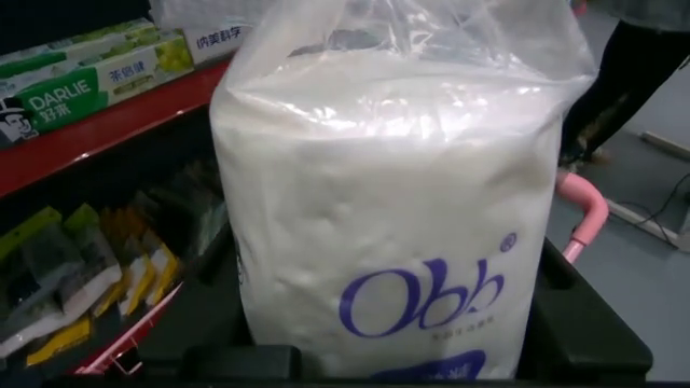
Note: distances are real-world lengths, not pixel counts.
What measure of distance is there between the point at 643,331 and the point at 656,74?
92.9 centimetres

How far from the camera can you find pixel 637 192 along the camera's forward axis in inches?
66.20

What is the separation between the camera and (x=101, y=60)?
0.420m

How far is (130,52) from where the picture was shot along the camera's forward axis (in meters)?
0.435

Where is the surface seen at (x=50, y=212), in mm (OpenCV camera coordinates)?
(-609, 40, 739)

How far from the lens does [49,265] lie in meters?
0.641

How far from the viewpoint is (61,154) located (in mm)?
417

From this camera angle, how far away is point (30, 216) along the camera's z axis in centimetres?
72.9

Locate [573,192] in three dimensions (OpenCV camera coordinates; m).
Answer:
(0.285, -0.002, 0.441)

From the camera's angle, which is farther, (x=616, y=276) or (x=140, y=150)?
(x=616, y=276)

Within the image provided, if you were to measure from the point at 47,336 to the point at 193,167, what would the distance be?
1.430 feet

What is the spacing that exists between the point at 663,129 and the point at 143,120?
2536 millimetres

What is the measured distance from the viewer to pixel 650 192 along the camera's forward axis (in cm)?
168.4

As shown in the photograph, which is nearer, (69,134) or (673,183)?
(69,134)

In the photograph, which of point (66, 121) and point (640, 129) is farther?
point (640, 129)

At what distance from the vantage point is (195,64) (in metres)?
0.500

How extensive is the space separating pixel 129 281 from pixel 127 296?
2.9cm

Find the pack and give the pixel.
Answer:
[389, 216]
